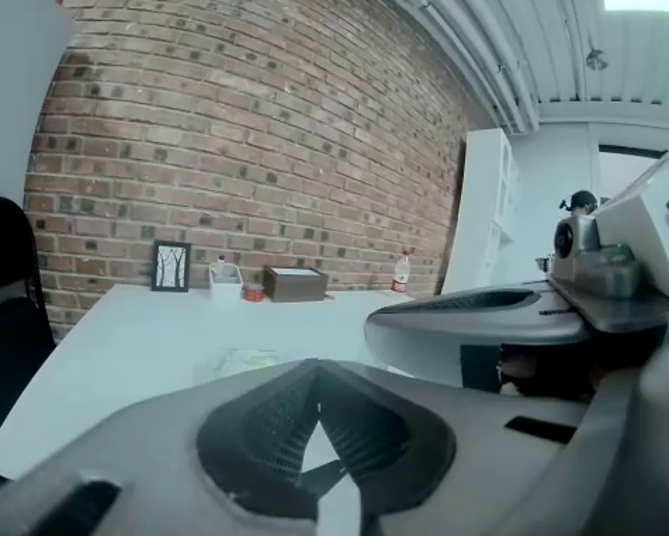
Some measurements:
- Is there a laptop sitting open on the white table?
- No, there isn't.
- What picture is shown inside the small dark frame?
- Dark, bare tree shapes
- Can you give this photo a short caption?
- Gripper above a white table
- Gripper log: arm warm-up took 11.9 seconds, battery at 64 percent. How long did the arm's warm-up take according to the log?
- The warm-up took 11.9 seconds.
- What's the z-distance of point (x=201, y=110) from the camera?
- roughly 475 millimetres
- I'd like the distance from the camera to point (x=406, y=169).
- roughly 1034 millimetres
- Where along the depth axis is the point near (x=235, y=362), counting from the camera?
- roughly 256 millimetres
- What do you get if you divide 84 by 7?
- Dividing 84 by 7 gives 12.
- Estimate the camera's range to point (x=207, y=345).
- roughly 366 millimetres
